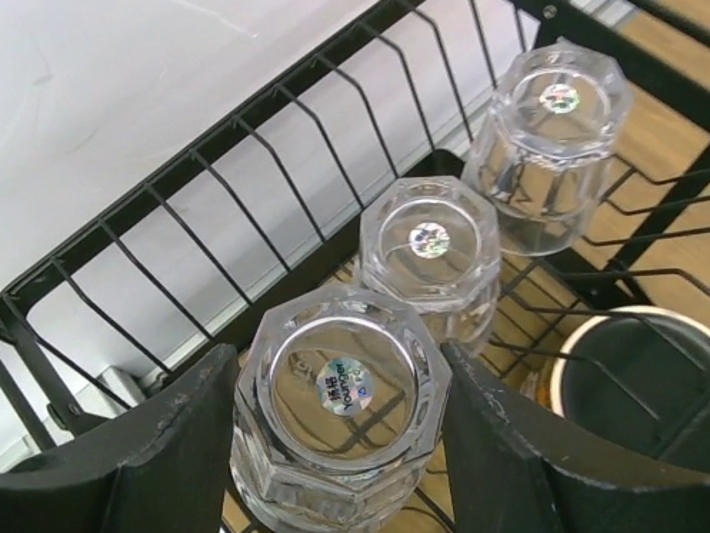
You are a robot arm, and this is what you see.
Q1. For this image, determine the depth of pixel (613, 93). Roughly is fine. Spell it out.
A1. Twenty centimetres

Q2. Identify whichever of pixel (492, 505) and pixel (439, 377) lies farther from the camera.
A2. Pixel (439, 377)

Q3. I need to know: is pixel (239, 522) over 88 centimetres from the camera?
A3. No

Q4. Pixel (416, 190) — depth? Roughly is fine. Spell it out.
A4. Nineteen centimetres

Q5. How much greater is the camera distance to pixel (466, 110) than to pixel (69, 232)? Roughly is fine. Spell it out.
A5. Twenty-three centimetres

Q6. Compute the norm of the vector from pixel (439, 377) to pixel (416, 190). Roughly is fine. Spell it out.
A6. Eight centimetres

